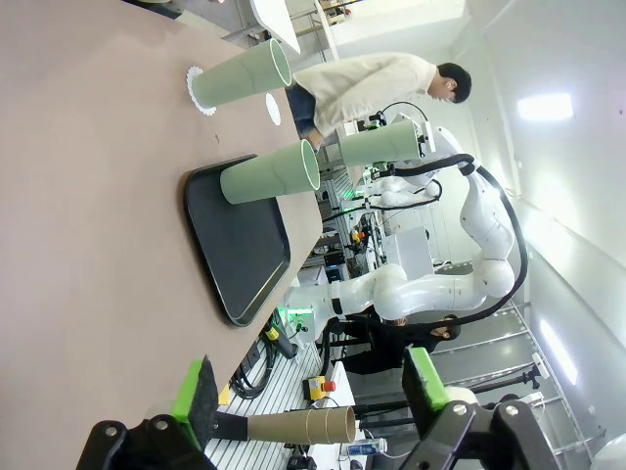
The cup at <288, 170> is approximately 6.8 cm in width.
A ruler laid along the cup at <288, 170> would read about 17.1 cm.
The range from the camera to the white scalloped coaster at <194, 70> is 56.4 cm.
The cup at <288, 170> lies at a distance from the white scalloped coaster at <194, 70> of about 26.0 cm.
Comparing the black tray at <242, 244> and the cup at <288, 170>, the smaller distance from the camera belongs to the cup.
